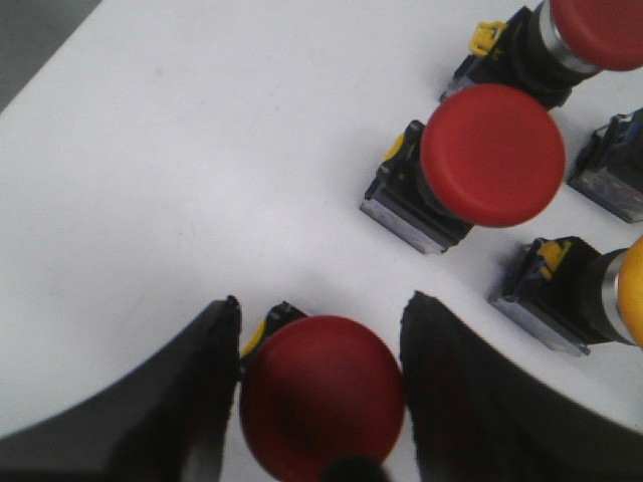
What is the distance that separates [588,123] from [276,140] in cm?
13.7

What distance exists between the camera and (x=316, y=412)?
11.0 cm

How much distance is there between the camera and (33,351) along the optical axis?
174 mm

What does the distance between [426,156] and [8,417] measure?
16.4 centimetres

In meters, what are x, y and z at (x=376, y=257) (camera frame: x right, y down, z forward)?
(0.021, 0.015, 0.196)

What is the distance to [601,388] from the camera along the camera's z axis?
200 mm

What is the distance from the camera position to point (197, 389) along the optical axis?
0.283 ft

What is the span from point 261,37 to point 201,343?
14.8 cm

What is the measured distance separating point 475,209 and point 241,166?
101 millimetres

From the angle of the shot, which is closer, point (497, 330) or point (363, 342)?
point (363, 342)

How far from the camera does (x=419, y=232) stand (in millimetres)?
176

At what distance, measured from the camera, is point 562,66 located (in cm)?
15.2

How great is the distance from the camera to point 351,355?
0.113m

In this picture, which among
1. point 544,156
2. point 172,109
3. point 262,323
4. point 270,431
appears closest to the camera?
point 270,431

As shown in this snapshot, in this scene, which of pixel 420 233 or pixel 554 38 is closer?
pixel 554 38

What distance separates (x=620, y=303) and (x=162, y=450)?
0.117 m

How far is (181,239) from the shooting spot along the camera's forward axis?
187 mm

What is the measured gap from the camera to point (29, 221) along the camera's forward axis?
7.12 inches

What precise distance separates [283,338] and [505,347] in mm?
118

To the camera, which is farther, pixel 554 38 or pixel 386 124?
pixel 386 124

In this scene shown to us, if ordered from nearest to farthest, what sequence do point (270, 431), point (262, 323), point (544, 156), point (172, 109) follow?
point (270, 431), point (544, 156), point (262, 323), point (172, 109)

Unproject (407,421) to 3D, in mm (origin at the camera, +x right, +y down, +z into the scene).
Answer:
(32, 76, 186)

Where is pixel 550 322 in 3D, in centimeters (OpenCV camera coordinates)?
(7.9, 3.6, 17.2)
